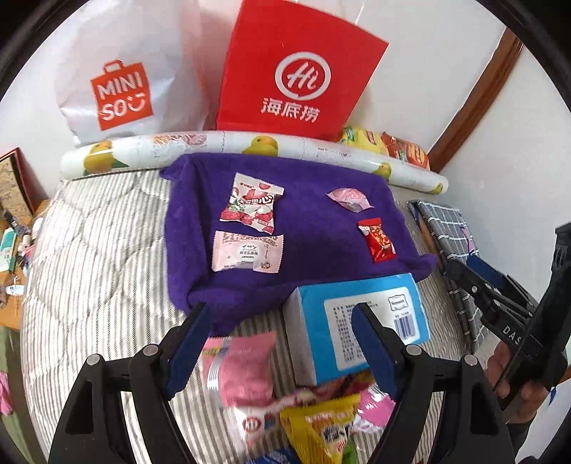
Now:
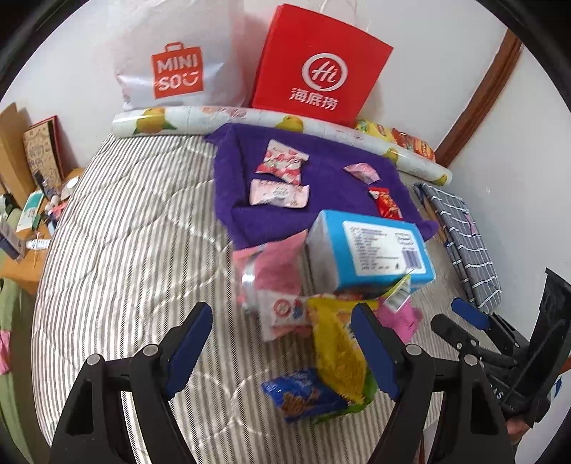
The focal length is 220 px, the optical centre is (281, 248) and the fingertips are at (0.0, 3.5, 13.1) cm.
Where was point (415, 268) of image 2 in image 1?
[408, 337]
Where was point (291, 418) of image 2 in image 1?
out of view
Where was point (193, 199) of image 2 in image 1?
[149, 266]
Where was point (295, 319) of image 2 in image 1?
[267, 429]
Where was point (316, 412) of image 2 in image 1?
out of view
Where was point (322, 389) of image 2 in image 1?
out of view
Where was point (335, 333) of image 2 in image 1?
[310, 442]
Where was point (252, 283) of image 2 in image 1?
[218, 392]
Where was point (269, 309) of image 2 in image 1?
[238, 425]
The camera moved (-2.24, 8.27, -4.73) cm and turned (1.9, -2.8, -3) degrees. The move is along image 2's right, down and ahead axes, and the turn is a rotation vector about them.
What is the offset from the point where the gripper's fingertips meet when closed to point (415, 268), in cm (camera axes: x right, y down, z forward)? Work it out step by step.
Match in image 1: (408, 337)
Lens distortion: too large to triangulate
Depth ≈ 22.7 cm
Right of the camera ≈ 16.0 cm
Down from the camera ≈ 2.5 cm
Offset = (right, down, depth) − fingertips = (16.0, 2.5, 22.7) − (0.0, 3.5, 13.1) = (16.0, -1.0, 9.6) cm
Between the fingers? no
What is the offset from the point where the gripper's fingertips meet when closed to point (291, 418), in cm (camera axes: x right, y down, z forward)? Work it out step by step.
Match in image 1: out of view, so can't triangulate
Depth ≈ 13.1 cm
Right of the camera ≈ 0.7 cm
Down from the camera ≈ 13.0 cm
Offset = (right, down, depth) − fingertips = (0.7, 13.0, 13.1) − (0.0, 3.5, 13.1) = (0.7, 9.5, 0.0) cm
Between the fingers? no
